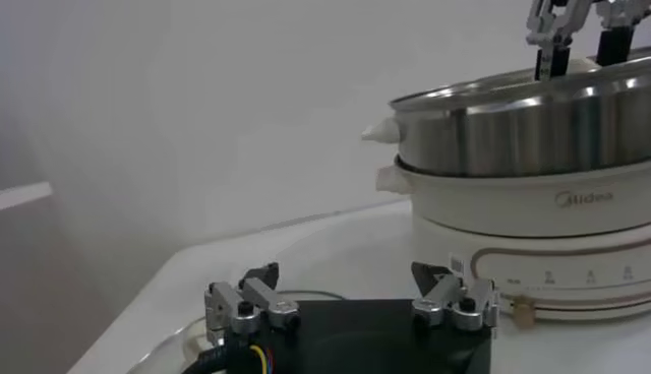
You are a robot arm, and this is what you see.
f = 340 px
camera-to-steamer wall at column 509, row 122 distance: 257 mm.
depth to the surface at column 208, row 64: 632 mm.
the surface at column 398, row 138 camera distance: 374 mm.
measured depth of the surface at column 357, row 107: 660 mm.
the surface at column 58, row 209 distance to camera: 697 mm.
